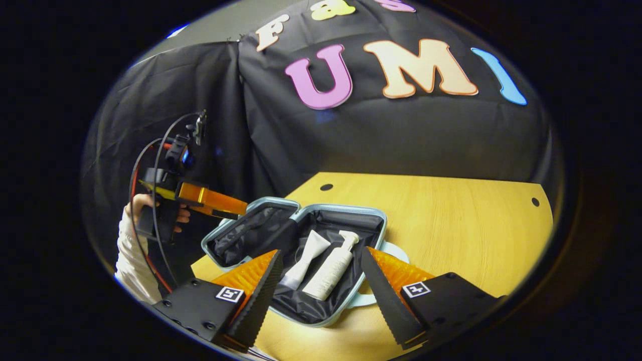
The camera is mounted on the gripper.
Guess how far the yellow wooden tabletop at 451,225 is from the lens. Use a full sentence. Relative to the camera, the yellow wooden tabletop at 451,225 sits at a depth of 29.3 centimetres.
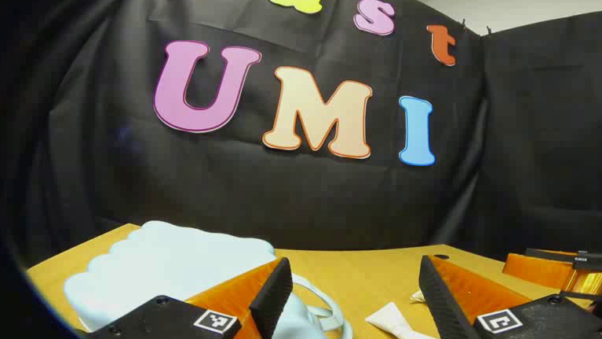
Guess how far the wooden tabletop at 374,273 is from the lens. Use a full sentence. Relative to the camera, the wooden tabletop at 374,273 sits at a depth of 55.6 centimetres.
